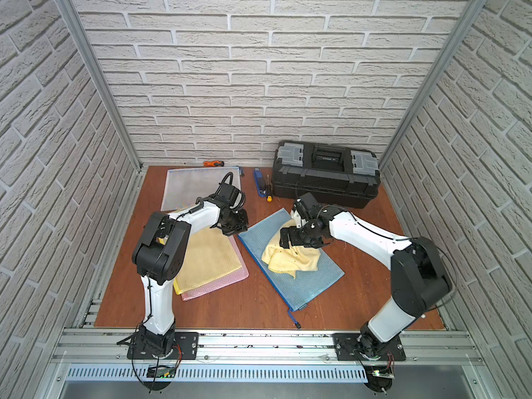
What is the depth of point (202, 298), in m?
0.848
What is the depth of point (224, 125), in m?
1.103
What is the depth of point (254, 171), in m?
1.172
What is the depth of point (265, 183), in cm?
109.4
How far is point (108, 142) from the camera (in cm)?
101.5
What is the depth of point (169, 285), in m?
0.580
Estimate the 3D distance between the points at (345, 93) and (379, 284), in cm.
71.6
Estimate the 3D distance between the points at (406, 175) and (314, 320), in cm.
71.6
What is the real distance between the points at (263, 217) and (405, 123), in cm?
70.0
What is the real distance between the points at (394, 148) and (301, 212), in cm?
69.2
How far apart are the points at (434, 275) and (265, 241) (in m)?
0.562
